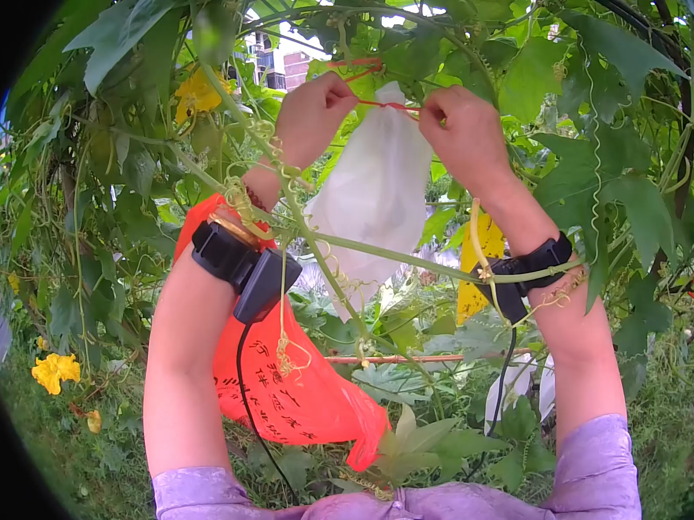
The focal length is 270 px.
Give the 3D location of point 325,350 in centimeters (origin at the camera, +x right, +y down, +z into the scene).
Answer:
(-6.0, 23.7, 67.6)

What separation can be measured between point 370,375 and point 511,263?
857mm

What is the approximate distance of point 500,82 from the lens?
25.1 cm

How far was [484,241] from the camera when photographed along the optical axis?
30.2 cm

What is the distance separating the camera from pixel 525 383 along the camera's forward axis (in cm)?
50.0

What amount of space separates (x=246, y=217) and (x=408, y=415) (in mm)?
329

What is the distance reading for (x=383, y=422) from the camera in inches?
11.10

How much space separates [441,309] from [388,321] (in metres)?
0.184

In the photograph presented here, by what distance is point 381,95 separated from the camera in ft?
0.769

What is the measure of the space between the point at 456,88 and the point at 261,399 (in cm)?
45.7

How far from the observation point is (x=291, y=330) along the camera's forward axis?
0.888ft

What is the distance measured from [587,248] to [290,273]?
0.268 m

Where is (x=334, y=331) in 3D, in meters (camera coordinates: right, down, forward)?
(-0.036, 0.199, 0.728)

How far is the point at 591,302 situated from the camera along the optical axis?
15.1 cm

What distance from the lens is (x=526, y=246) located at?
19.3 cm

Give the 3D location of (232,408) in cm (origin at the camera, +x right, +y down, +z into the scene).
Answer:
(-19.8, 24.3, 36.6)

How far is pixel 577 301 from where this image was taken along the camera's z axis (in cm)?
16.3
